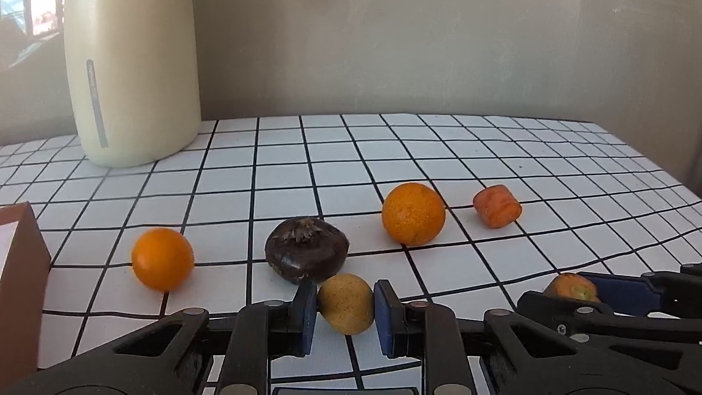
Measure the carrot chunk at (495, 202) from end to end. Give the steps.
Physical size ~ 3.0 cm
Edge pixels: (486, 187), (508, 225)
Size in the image = sqrt((508 - 486)**2 + (225 - 187)**2) = 44 px
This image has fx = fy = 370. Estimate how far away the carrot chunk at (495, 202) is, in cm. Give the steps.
Depth = focal length * physical size / size in the image = 370 * 3.0 / 44 = 25.2 cm
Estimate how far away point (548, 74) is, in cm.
47.2
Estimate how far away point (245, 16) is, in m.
0.370
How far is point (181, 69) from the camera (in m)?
0.291
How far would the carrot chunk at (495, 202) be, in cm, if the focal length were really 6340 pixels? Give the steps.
Depth = focal length * physical size / size in the image = 6340 * 3.0 / 44 = 432.3 cm
